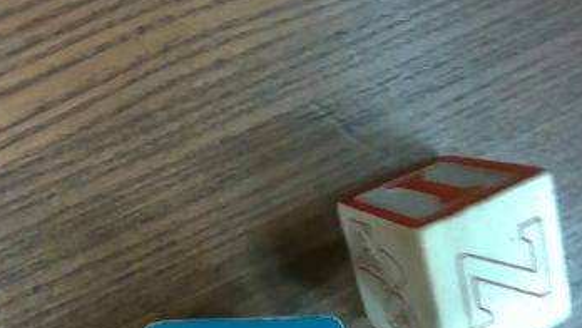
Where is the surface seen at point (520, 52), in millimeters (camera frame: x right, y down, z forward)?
(53, -25, 133)

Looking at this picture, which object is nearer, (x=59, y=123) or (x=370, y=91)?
(x=59, y=123)

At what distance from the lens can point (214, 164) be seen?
107mm

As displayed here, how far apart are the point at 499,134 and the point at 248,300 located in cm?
7.1

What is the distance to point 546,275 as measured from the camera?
0.10 metres

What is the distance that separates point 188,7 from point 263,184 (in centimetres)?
3.7

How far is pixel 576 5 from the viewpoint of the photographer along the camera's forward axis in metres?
0.14

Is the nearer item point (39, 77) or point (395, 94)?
point (39, 77)

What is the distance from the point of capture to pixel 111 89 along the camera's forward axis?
0.323 feet

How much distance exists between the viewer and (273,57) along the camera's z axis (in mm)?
110

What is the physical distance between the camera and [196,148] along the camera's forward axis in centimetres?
10.5

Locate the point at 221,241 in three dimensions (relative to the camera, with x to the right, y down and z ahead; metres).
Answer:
(-0.014, 0.016, 0.109)

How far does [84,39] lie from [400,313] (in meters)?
0.08

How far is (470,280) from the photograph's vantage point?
0.10m

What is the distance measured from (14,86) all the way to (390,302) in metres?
0.08

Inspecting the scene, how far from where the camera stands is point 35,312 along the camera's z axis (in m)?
0.10

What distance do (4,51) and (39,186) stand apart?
2.4 centimetres

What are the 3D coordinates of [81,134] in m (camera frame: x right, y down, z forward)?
(-0.038, -0.005, 0.097)

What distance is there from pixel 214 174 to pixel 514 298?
6.0 cm

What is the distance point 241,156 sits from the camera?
0.11 meters

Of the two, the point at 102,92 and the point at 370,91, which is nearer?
the point at 102,92
